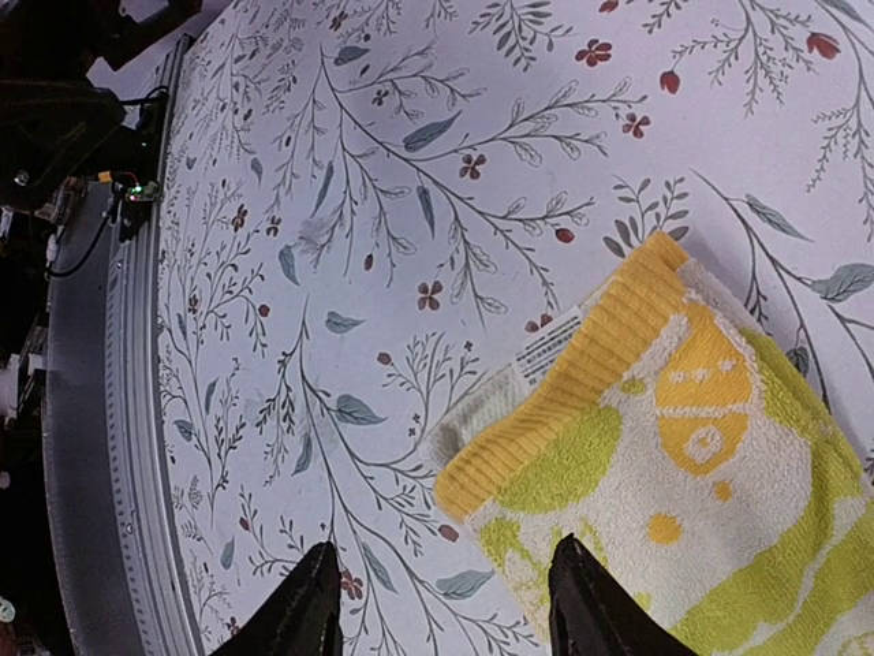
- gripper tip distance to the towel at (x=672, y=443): 7.4cm
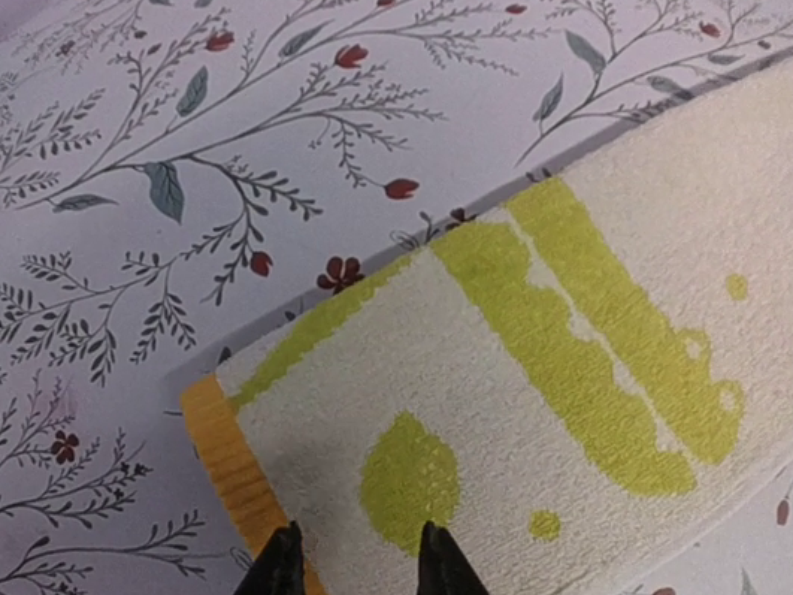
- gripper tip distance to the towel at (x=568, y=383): 8.4cm
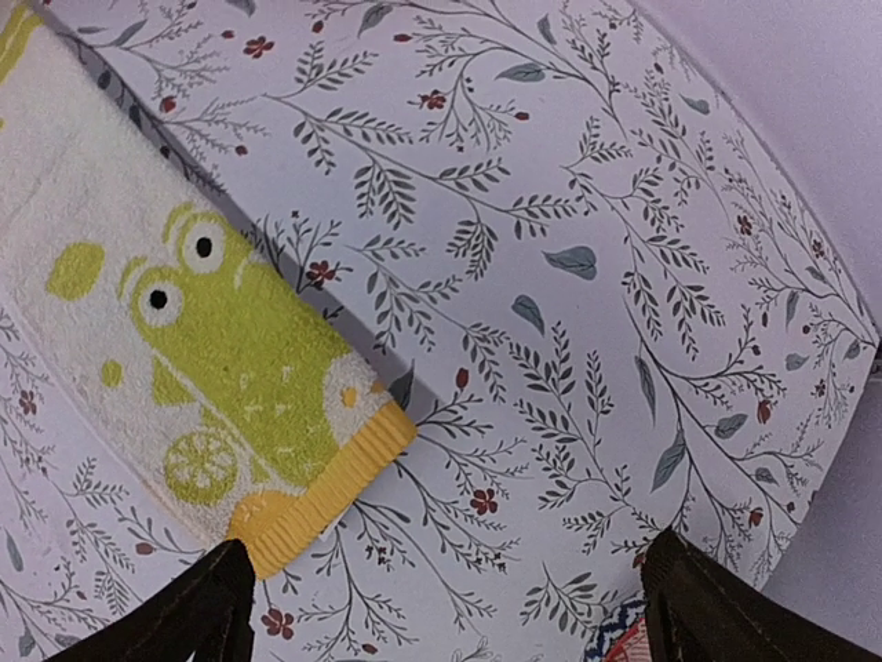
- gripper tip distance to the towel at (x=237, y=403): 14.1cm
